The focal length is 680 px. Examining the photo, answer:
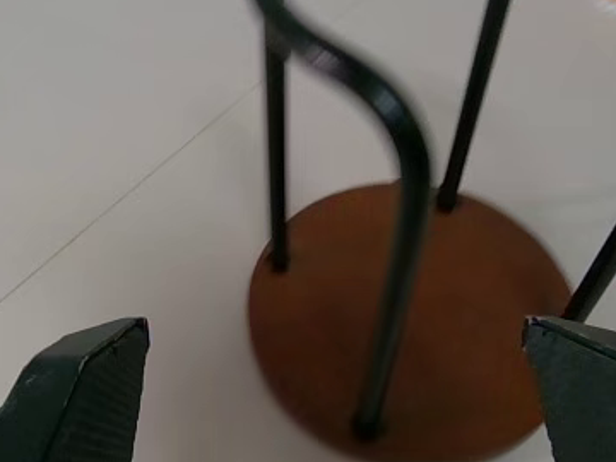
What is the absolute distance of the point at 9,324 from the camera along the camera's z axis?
0.23 metres

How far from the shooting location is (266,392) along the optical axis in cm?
21.2

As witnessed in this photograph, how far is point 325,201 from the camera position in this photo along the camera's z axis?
254 millimetres

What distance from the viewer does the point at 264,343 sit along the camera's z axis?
0.22m

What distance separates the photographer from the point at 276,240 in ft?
0.74

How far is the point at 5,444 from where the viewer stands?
2.52 inches

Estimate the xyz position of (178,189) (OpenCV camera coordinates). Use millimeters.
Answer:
(-52, -17, 270)

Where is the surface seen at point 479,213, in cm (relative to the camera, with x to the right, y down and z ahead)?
(6.1, -0.6, 24.5)

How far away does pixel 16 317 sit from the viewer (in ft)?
0.77

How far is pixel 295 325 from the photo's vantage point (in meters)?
0.22

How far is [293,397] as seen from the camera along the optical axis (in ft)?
0.67
